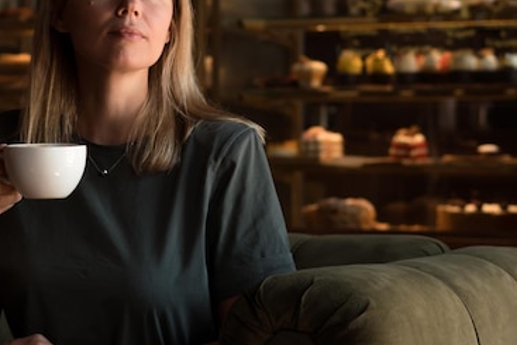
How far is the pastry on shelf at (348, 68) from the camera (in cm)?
539.8
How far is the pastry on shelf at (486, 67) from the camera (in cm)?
520.7
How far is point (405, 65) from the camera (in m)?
5.340
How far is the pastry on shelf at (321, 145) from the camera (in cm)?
541.4
